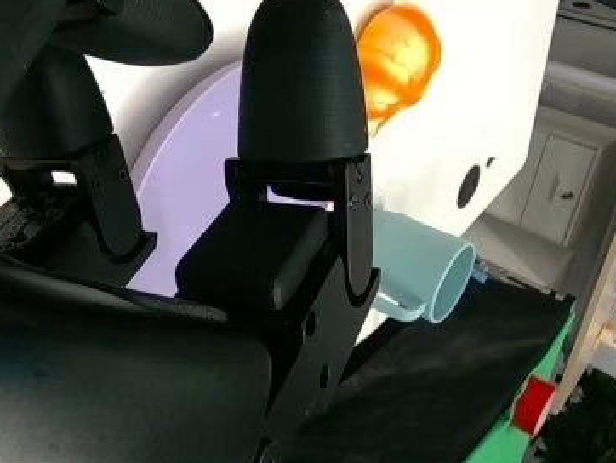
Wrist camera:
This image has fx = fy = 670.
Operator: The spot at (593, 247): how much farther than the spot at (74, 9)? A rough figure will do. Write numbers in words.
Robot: Two hundred twenty centimetres
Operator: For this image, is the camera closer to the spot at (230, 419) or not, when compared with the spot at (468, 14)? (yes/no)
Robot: Yes
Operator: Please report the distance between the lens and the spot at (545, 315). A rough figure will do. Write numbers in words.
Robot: One hundred twenty-three centimetres
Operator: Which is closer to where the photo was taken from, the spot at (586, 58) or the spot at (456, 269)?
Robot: The spot at (456, 269)
